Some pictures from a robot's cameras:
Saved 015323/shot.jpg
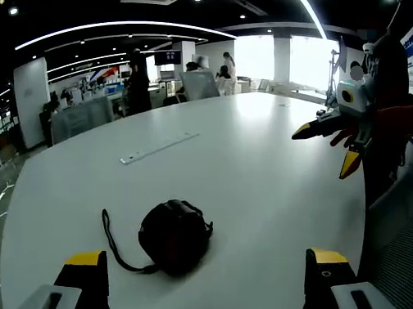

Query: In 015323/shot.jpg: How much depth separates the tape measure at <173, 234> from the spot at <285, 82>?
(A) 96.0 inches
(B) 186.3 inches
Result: B
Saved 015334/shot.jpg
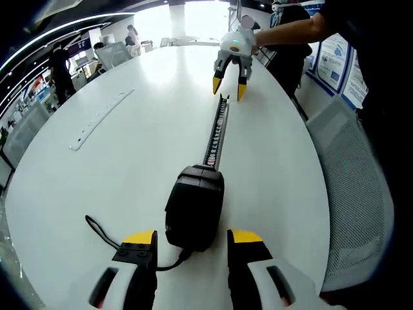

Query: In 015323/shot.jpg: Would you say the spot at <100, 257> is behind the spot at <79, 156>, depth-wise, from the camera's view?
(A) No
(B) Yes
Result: A
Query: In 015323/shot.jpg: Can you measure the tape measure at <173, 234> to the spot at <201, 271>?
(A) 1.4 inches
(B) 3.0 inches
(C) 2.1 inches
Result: B
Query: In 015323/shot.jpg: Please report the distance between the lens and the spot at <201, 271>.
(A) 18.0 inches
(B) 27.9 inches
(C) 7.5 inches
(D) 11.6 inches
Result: C
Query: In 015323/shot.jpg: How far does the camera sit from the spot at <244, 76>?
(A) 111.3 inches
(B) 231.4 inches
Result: B
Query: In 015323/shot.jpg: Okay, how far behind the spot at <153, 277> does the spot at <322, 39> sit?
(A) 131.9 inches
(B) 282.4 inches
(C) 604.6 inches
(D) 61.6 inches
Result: A
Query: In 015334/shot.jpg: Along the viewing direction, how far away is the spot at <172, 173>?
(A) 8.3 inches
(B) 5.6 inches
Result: A
